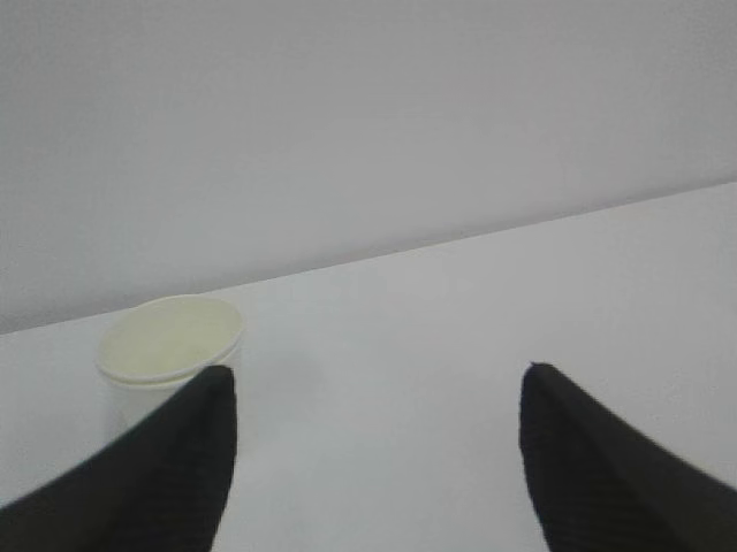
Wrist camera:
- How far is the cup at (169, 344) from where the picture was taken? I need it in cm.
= 30.9
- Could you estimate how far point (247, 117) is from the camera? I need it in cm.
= 44.9
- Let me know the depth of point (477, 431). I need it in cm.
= 34.7
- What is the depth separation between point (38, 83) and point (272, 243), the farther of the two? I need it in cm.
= 13.2
